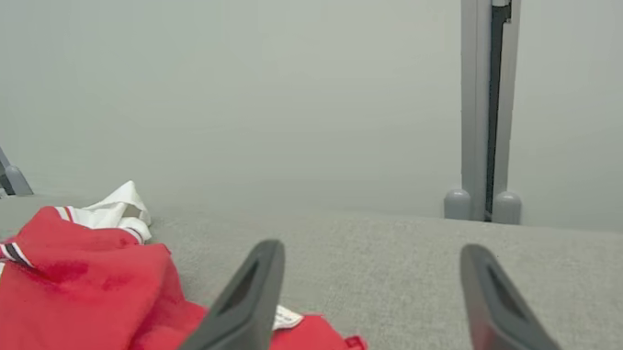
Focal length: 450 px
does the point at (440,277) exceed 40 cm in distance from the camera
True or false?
false

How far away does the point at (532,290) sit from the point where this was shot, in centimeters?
roughly 25.9 cm

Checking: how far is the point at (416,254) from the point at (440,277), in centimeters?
roughly 3.5 cm

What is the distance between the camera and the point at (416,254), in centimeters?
roughly 32.0 cm

